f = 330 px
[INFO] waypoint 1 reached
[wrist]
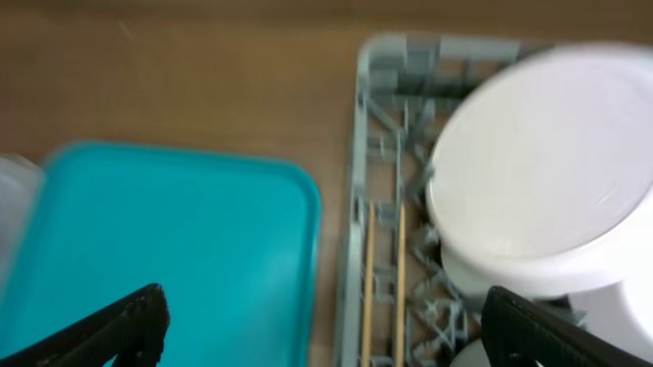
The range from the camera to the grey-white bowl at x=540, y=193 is 0.214 metres.
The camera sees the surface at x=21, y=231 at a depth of 0.341 metres.
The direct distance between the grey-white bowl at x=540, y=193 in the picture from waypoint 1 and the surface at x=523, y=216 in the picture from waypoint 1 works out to 0.018 metres.
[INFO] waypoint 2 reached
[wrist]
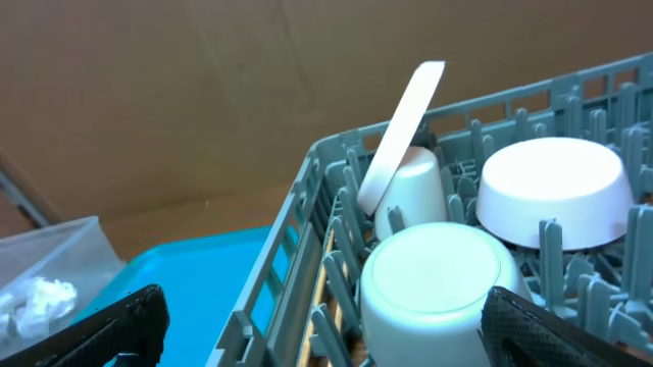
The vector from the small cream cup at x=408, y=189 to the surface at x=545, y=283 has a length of 0.122 metres.
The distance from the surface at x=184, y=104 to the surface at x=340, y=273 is 0.508 metres.
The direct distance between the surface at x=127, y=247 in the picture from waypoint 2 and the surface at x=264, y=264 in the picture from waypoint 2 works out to 0.494 metres.
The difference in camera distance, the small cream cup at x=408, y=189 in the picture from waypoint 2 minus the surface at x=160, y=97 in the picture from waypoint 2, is -0.339 metres.
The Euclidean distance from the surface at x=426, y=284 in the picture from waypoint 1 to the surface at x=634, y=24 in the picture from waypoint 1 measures 0.401 metres.
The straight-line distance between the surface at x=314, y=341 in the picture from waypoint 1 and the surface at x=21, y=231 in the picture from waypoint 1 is 0.323 metres.
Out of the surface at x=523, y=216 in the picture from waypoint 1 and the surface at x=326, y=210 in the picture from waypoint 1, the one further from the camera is the surface at x=326, y=210 in the picture from waypoint 1.
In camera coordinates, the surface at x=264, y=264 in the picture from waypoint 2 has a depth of 0.268 metres.
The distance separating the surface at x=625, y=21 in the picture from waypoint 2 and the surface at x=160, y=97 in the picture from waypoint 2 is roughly 0.764 metres.
